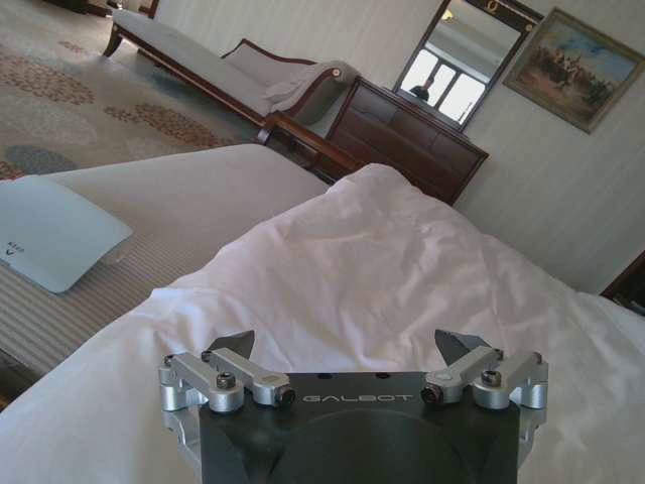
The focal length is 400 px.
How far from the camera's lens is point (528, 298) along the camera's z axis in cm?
110.2

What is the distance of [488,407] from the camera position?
0.131 m

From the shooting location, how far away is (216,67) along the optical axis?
3047mm

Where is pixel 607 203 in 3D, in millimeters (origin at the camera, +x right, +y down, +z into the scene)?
(2328, -371, 3246)

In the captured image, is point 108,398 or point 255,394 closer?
point 255,394

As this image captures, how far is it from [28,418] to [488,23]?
366.8 cm

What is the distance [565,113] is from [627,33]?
0.629 meters

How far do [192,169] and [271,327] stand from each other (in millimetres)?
843

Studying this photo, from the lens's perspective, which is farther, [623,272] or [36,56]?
[623,272]

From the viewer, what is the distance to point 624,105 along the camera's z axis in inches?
118.96

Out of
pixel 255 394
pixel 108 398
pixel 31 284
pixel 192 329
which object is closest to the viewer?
pixel 255 394

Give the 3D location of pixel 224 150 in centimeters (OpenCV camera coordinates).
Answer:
(-35.7, -34.7, 141.3)

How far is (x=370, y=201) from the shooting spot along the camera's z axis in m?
1.061

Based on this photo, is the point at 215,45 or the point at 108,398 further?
the point at 215,45

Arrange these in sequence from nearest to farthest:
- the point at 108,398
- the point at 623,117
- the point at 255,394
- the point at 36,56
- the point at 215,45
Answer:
the point at 255,394 → the point at 108,398 → the point at 36,56 → the point at 623,117 → the point at 215,45

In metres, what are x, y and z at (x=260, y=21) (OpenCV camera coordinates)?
(-0.568, -2.012, 3.503)

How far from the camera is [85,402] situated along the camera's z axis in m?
0.257

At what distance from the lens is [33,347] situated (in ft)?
1.523

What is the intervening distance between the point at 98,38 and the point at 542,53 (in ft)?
12.296

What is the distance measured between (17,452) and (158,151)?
7.232 ft

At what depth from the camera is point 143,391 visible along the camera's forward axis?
0.917 feet

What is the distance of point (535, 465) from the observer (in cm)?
48.3

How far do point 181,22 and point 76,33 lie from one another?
897mm
